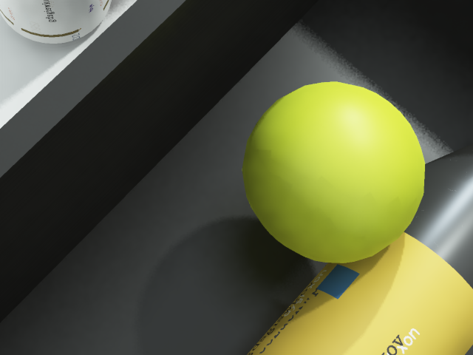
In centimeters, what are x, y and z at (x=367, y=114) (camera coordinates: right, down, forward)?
(5.4, -2.6, 37.1)

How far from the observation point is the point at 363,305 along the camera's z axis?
0.396 m

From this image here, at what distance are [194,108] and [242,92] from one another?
4.6cm

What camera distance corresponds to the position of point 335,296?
40.4 centimetres

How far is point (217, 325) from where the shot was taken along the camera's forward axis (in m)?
0.461

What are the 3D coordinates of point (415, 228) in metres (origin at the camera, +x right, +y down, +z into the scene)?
(0.081, 0.023, 0.411)

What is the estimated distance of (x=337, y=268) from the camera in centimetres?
41.7

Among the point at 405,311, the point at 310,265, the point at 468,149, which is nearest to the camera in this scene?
the point at 405,311

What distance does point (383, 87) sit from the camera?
1.658 ft

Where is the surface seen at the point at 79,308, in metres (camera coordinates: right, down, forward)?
(-0.079, 0.066, 0.458)

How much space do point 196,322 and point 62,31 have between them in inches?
6.64

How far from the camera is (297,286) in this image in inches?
18.51

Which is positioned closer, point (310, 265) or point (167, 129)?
point (167, 129)

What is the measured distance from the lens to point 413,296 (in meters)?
0.396

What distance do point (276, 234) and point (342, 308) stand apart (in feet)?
0.146

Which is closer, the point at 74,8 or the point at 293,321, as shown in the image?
the point at 293,321

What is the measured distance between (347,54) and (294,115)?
0.482 ft

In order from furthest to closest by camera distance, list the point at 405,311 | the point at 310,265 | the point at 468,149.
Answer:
the point at 310,265 → the point at 468,149 → the point at 405,311

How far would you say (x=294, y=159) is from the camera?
1.202ft

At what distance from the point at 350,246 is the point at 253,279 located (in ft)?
0.339

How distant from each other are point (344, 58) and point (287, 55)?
0.032 meters

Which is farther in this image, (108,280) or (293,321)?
(108,280)

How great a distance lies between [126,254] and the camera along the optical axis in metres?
0.467
